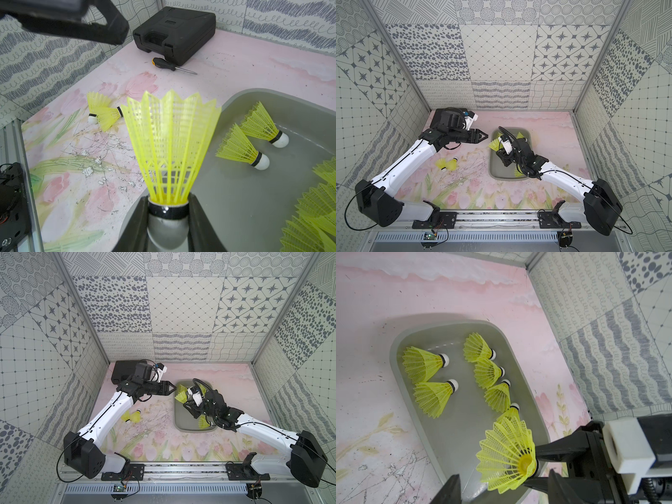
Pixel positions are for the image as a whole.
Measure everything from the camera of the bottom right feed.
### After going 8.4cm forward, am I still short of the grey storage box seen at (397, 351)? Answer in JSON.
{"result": true}

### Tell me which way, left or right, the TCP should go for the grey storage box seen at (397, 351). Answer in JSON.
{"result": "left"}

